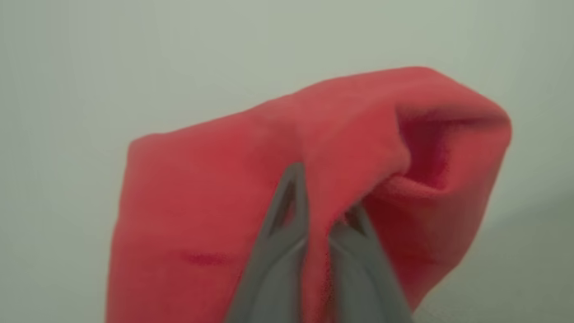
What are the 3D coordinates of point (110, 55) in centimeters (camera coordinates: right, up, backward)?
(-20.7, 12.6, -48.7)

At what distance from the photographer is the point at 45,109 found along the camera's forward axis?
0.47 meters

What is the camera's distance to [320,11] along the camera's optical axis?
23.40 inches

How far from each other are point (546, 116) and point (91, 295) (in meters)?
0.93

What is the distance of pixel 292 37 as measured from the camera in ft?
1.92

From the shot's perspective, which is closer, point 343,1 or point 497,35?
point 343,1

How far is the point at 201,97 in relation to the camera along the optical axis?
549mm

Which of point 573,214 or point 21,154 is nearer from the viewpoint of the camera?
point 21,154

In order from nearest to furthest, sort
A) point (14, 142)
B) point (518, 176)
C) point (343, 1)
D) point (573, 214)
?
point (14, 142), point (343, 1), point (573, 214), point (518, 176)

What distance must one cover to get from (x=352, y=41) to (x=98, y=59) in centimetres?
36.5

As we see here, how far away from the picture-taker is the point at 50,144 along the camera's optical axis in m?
0.48

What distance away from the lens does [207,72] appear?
1.787 ft

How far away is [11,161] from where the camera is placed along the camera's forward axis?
1.537 feet

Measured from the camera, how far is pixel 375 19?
2.098 ft

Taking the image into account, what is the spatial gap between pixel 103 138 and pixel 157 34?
144 mm

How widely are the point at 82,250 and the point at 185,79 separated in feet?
0.82

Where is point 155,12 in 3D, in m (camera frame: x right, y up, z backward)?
(-0.159, 0.182, -0.496)

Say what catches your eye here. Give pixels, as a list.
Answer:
- red garment (322,176)
